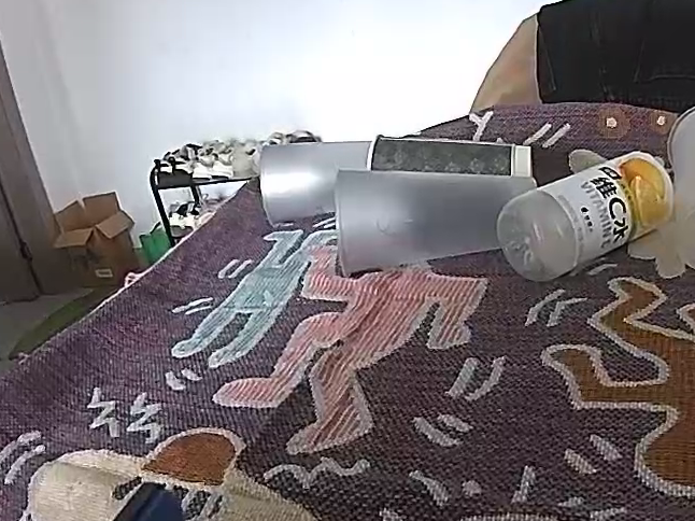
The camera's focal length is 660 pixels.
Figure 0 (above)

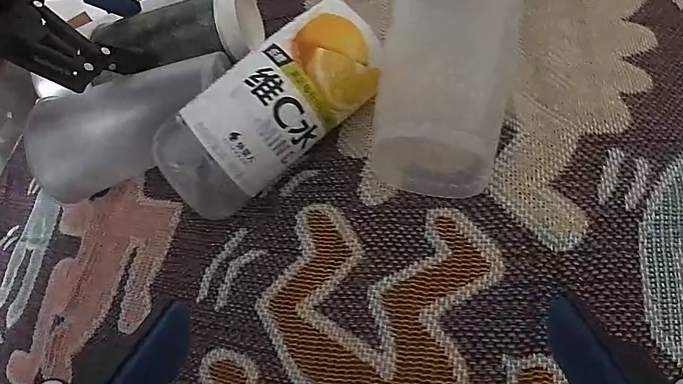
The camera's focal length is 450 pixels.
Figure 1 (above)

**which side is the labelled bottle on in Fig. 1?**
Left.

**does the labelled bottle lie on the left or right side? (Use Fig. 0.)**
Right.

